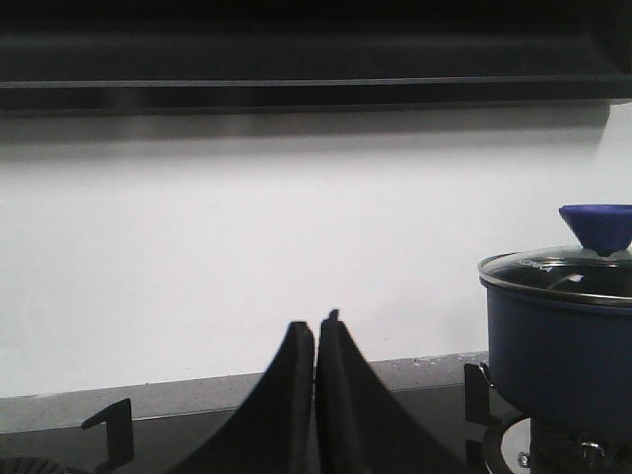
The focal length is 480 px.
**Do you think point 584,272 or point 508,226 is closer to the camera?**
point 584,272

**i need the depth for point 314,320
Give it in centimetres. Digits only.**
58.4

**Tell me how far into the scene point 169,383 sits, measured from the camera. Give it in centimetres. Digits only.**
55.4

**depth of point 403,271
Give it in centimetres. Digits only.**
59.8

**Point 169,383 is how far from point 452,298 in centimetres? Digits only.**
35.4

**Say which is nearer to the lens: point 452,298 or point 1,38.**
point 1,38

